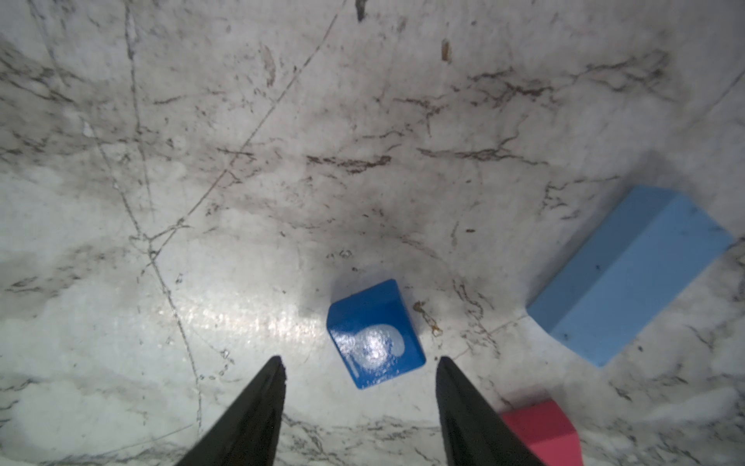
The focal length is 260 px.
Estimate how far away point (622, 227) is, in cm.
9.3
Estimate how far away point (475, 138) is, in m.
0.09
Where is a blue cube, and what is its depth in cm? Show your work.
Location: (368, 322)
Endpoints: (338, 349), (410, 321)
Apparent size = √((410 − 338)² + (349 − 321)²) = 77 px
True size ≈ 2.9 cm
Distance from the camera = focal length × true size ÷ apparent size = 260 × 2.9 ÷ 77 = 9.8 cm
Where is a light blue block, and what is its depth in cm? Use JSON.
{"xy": [658, 240], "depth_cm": 8.7}
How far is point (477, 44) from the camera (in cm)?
8.5
